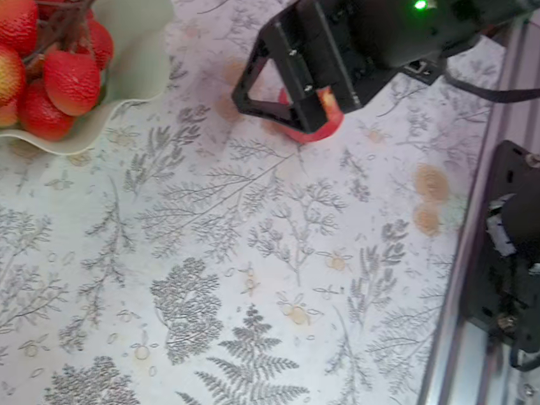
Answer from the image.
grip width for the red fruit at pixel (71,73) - 4 cm
